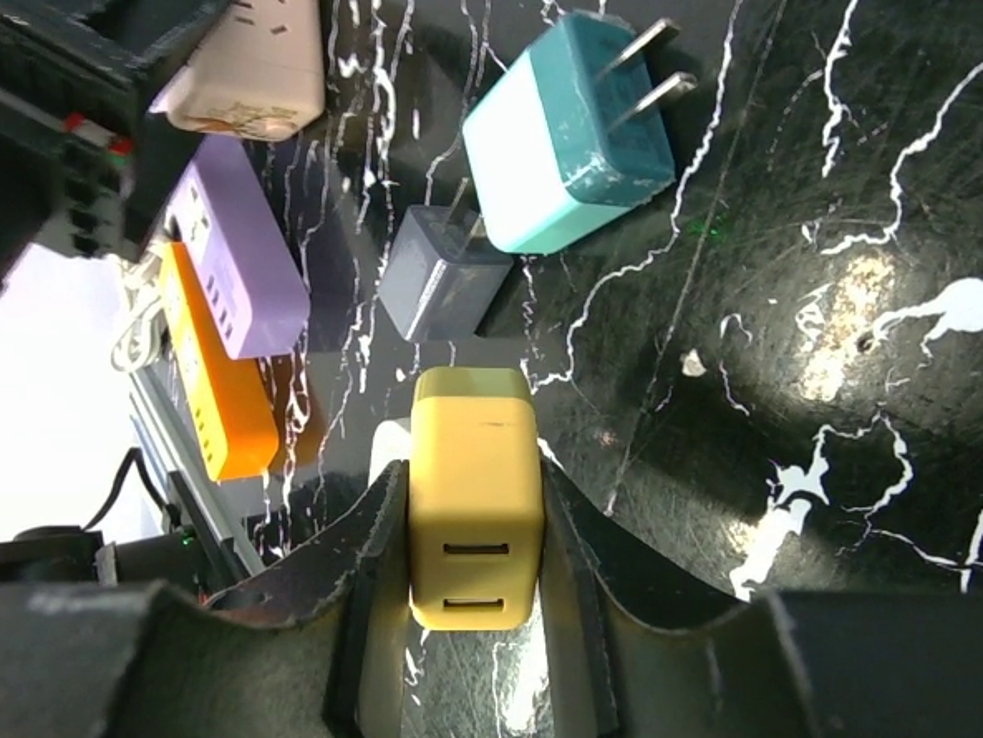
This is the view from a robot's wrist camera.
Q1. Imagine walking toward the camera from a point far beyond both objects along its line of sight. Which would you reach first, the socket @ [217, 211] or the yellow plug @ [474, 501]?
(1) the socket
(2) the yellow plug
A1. (1) the socket

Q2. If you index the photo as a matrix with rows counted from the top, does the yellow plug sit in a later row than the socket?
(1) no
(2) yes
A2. (2) yes

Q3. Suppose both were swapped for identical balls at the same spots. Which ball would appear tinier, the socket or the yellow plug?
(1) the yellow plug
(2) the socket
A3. (2) the socket

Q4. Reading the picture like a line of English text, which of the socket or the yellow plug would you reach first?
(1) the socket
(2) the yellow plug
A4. (1) the socket

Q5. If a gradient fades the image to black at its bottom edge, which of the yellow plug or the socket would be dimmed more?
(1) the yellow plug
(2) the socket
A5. (1) the yellow plug

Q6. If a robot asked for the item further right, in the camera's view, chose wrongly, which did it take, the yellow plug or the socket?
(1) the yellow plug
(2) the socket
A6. (2) the socket

